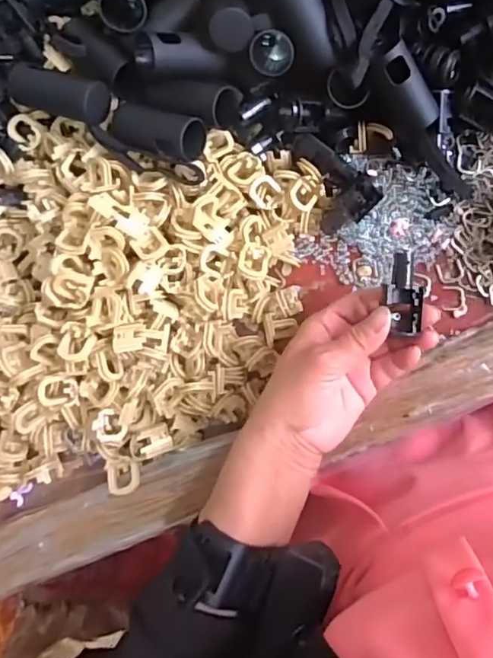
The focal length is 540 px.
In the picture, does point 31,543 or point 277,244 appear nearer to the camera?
point 277,244

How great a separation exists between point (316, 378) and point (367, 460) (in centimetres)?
13.3

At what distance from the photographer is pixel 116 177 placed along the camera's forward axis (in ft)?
1.29

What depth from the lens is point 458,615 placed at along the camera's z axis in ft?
0.72

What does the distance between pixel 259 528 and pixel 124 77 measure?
313 mm

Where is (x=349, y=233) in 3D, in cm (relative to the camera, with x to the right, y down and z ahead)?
(8.2, -7.6, 40.1)

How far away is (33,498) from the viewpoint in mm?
453

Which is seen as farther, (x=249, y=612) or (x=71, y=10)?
(x=71, y=10)

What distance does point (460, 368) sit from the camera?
377mm

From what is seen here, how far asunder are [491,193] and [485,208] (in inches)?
0.55

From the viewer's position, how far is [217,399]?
401 mm

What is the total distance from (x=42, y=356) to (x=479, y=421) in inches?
12.94

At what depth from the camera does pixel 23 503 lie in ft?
1.48

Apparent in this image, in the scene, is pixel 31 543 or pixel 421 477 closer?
pixel 421 477

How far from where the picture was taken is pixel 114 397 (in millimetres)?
404

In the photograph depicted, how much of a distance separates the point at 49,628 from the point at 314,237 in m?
0.58

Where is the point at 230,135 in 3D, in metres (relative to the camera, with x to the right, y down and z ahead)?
(-0.010, -0.149, 0.395)

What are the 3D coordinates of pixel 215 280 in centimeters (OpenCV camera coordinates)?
(-1.9, -3.8, 38.8)

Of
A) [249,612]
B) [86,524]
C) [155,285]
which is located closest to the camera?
[249,612]

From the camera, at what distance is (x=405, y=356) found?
0.34 metres

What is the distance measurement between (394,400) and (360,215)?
13.8 centimetres

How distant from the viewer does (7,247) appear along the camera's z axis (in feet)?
1.45

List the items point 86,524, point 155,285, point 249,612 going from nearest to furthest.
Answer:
point 249,612 < point 155,285 < point 86,524
